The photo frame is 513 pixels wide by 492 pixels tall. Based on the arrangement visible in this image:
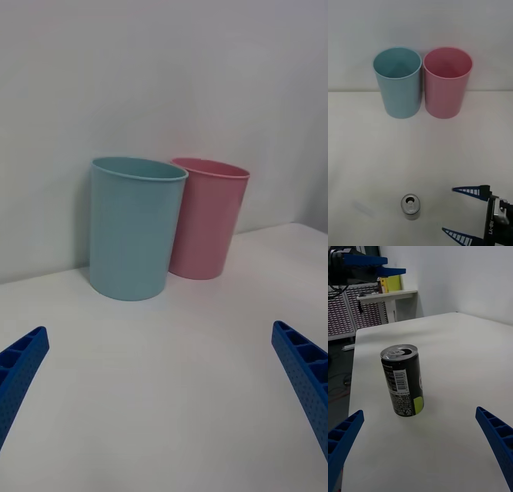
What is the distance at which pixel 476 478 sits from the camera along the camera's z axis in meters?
0.156

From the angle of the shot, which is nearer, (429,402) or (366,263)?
(429,402)

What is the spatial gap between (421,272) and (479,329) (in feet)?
3.390

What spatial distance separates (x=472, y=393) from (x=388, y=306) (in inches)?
62.85

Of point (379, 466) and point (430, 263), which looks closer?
point (379, 466)

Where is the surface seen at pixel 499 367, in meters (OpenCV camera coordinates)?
(0.182, -0.006, 0.340)

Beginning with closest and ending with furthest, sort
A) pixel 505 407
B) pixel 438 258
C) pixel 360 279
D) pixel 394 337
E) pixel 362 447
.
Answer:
pixel 362 447
pixel 505 407
pixel 360 279
pixel 394 337
pixel 438 258

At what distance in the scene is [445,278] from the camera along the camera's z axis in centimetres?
98.5

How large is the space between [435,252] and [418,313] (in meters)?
0.680

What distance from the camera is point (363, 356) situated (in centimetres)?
47.3

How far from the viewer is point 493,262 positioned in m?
0.622

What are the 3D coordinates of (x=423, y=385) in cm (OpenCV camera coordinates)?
(1.0, 3.2, 30.9)

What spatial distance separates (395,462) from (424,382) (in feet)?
0.550

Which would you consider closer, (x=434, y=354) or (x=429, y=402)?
(x=429, y=402)

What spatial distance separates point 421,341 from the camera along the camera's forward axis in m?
0.534

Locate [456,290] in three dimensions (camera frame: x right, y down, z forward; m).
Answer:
(0.228, -0.483, 0.902)

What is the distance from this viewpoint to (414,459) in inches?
7.07

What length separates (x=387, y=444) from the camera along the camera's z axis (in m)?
0.201

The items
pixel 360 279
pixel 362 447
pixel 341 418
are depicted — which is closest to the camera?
pixel 362 447

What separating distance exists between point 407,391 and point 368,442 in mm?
87

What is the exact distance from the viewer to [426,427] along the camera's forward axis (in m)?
0.218

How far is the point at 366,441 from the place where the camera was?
20.7 centimetres

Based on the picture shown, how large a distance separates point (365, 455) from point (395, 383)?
99 mm
